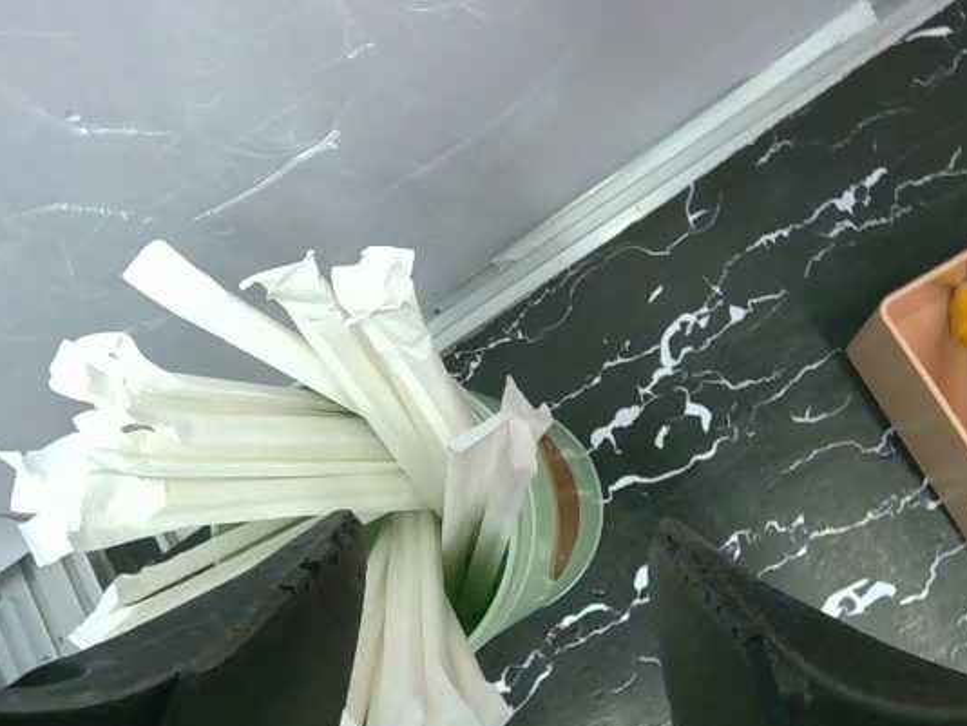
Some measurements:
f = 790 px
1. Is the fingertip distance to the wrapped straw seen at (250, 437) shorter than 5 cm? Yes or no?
no
